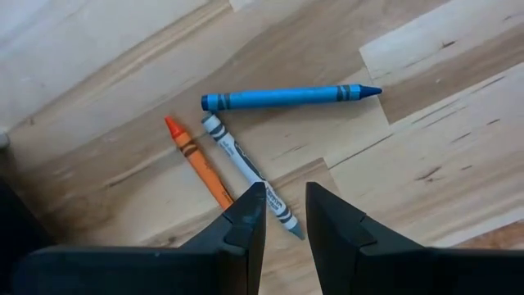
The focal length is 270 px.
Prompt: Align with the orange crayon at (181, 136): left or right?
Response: left

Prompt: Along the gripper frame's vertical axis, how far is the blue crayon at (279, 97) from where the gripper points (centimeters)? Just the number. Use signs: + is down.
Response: -3

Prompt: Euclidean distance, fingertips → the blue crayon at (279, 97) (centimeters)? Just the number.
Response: 5

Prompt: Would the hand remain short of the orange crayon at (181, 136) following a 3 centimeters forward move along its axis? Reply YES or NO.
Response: YES.

